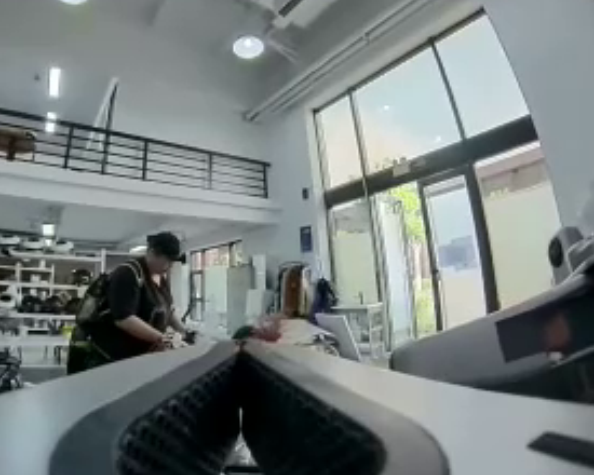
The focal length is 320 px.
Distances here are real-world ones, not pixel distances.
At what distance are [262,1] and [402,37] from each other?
225.9 cm

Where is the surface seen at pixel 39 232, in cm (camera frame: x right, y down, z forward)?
(-500.2, 5.8, 526.1)

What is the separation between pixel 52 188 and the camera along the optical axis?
3.750 meters

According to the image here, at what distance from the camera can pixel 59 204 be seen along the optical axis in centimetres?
399.6

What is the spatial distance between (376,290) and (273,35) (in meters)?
4.826

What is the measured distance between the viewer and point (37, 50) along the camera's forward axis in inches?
155.34

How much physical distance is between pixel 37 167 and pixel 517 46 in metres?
6.580

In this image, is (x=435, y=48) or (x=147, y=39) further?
(x=147, y=39)

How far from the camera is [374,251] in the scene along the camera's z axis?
17.228ft

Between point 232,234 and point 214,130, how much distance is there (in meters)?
2.427

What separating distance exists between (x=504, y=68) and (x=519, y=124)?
82.2 centimetres

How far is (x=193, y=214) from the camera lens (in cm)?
529.4

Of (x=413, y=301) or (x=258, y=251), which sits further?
(x=258, y=251)

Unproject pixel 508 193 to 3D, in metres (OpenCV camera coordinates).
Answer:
(2.670, -0.475, 3.859)

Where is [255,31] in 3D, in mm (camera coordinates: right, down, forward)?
(-701, -4041, 5592)

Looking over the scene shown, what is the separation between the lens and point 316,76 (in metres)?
5.435

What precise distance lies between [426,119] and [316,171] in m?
2.152

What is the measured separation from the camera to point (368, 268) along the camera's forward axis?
5.317m

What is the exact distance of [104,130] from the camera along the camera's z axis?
4.431 meters

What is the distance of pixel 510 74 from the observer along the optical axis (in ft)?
12.032
